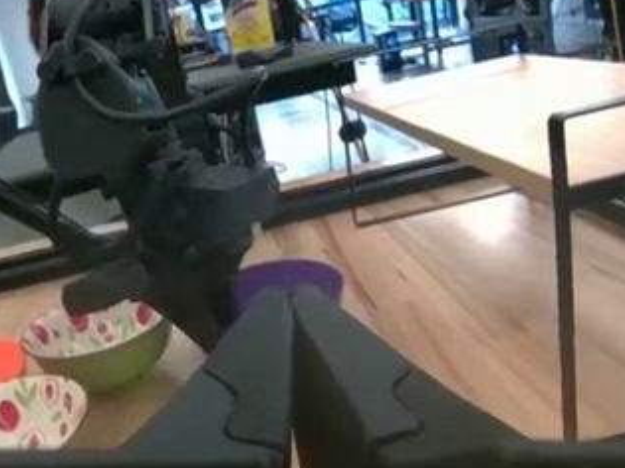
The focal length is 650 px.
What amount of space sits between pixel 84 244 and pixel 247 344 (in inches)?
27.71

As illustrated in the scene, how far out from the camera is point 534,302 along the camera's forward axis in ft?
1.71

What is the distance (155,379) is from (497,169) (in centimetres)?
29.3

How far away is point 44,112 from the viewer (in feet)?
1.09

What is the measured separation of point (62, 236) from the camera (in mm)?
732

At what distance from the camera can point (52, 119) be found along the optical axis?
0.33 meters

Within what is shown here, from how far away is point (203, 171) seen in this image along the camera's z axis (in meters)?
0.40

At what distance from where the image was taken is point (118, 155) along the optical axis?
348 millimetres

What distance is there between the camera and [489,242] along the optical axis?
0.63 metres

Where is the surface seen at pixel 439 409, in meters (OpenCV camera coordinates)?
(0.013, 0.018, 0.070)

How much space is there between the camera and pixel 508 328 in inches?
19.41

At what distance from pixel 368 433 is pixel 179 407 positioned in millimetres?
19

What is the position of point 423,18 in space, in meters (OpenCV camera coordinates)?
(0.620, -1.224, 3.761)

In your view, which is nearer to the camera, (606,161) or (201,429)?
(201,429)

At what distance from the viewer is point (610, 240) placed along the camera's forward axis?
59.4 cm

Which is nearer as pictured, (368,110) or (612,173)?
(612,173)

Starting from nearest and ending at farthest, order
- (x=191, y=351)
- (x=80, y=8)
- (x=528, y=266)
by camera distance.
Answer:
1. (x=80, y=8)
2. (x=191, y=351)
3. (x=528, y=266)

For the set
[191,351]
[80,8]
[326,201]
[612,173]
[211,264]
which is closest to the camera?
[612,173]

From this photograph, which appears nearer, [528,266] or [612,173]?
[612,173]

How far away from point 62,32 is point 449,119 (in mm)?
274

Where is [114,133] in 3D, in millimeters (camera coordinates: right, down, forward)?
(-107, -54, 340)

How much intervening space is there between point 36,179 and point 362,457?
41.31 inches

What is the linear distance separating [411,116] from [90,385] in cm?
31.6
